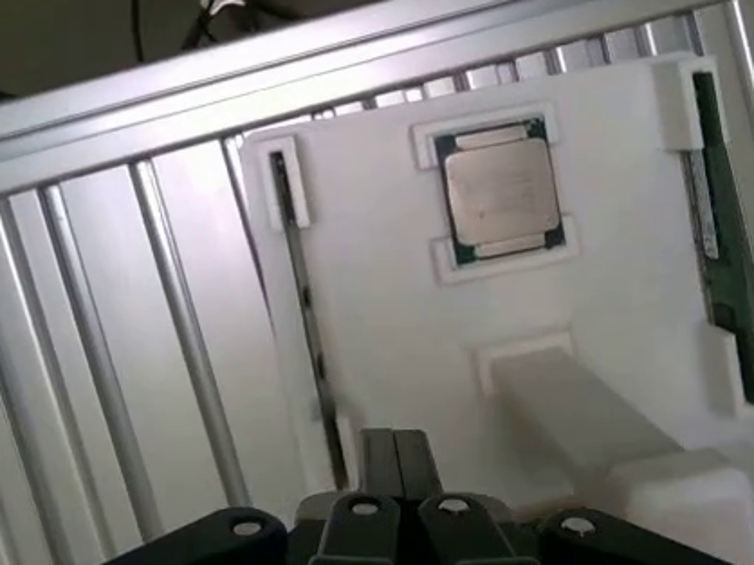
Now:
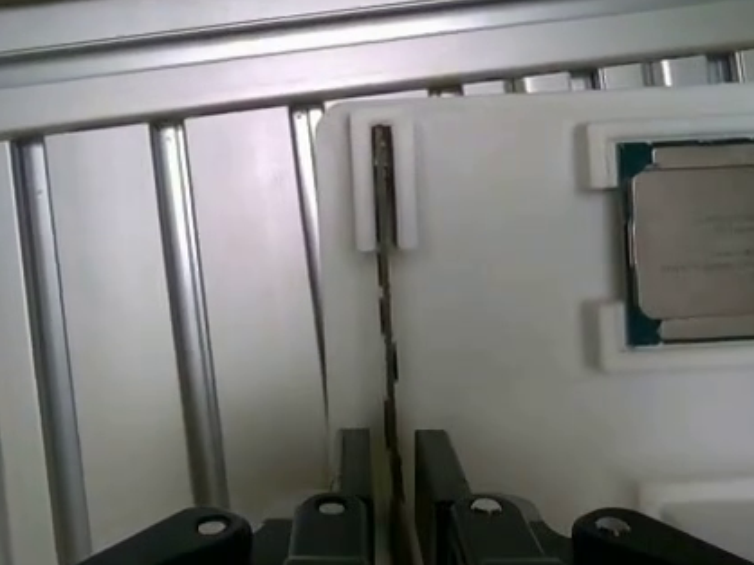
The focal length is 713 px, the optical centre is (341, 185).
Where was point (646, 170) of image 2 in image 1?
[454, 152]
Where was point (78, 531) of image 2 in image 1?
[125, 435]
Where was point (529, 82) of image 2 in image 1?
[379, 99]
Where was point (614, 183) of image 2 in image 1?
[435, 163]
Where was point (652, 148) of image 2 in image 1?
[456, 137]
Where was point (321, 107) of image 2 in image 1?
[242, 135]
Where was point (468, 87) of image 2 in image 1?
[338, 109]
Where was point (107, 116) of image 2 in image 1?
[97, 163]
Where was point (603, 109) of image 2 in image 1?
[421, 115]
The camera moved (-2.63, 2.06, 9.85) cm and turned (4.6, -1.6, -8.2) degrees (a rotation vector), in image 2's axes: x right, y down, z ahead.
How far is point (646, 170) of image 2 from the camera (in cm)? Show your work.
In image 1: (454, 152)
Lens distortion: small
Without the rotation = (454, 152) rotated by (-4.6, 1.6, 8.2) degrees = (474, 227)
Shift in x = 474 − 646 = -172 px
Pixels from centre = 474 − 341 = 133 px
Depth = (focal length × move right − pixels from centre × move ahead) ÷ shift = (713 × (-2.63) − 133 × 9.85) ÷ (-172) = (-1875.19 − 1310.05) ÷ (-172) = -3185.24 ÷ (-172) = 18.5 cm
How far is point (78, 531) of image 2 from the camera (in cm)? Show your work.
In image 1: (125, 435)
Lens distortion: small
Without the rotation = (125, 435) rotated by (-4.6, 1.6, 8.2) degrees = (102, 465)
Shift in y = 465 − 531 = -66 px
Pixels from centre = 465 − 185 = 280 px
Depth = (focal length × move down − pixels from centre × move ahead) ÷ shift = (713 × 2.06 − 280 × 9.85) ÷ (-66) = (1468.78 − 2758) ÷ (-66) = -1289.22 ÷ (-66) = 19.5 cm
